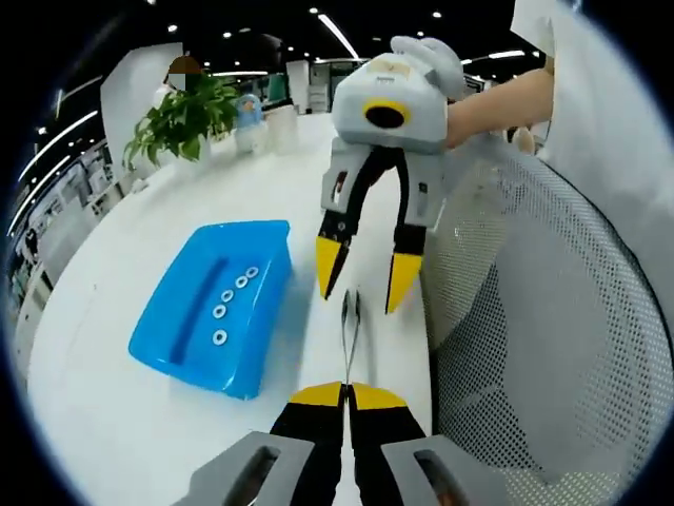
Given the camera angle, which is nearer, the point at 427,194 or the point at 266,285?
the point at 427,194

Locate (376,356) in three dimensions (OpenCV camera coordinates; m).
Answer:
(0.022, 0.067, 0.170)

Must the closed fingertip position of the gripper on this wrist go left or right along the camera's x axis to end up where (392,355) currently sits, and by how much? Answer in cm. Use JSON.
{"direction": "right", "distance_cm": 3.1}

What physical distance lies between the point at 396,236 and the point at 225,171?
0.57 metres

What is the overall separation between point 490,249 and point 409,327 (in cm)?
11.3

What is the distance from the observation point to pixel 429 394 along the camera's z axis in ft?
0.48

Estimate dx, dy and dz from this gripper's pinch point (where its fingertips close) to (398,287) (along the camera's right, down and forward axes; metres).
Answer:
(0.031, -0.049, 0.040)

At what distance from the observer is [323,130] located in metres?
0.76

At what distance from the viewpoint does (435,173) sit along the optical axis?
13.9 cm

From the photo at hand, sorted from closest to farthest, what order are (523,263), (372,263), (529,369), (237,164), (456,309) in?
1. (529,369)
2. (523,263)
3. (456,309)
4. (372,263)
5. (237,164)

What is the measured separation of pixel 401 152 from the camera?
14.2cm

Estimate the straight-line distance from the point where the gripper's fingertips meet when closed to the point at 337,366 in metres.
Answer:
0.05

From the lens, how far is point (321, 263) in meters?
0.17

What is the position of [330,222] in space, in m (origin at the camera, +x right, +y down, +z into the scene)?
(-0.014, -0.038, 0.163)

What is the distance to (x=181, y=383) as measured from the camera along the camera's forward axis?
14.3cm

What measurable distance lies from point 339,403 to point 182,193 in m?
0.61

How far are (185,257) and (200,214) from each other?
0.21 metres

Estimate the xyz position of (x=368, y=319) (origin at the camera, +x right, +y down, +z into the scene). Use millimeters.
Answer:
(16, 41, 194)

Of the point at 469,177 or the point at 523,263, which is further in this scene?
the point at 469,177

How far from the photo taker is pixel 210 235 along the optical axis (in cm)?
21.8

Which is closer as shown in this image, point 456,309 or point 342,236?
point 342,236

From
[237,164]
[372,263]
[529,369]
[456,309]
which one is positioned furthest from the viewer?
[237,164]

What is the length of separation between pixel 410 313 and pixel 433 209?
0.322ft

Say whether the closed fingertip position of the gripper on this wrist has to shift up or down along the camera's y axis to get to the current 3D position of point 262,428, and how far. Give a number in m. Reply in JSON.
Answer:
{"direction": "down", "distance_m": 0.057}

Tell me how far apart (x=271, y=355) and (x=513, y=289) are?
0.712 feet

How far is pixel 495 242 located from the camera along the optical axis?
7.28 inches

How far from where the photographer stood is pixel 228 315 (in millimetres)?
194
